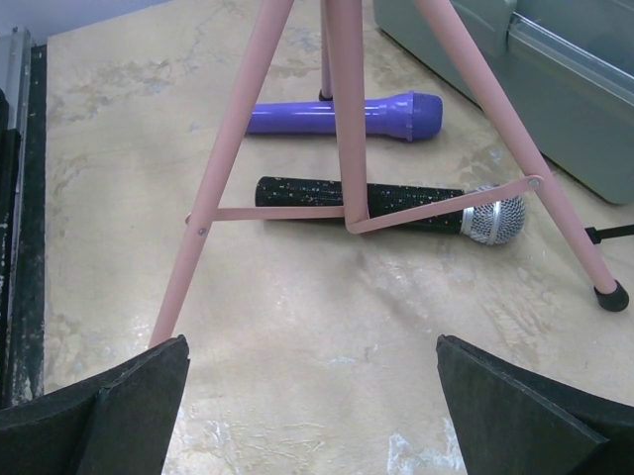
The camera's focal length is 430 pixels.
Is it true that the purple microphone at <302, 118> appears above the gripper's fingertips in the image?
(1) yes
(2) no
1
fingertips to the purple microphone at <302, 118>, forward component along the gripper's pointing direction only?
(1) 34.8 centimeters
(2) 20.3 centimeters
1
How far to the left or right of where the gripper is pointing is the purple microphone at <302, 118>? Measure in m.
Left 0.010 meters
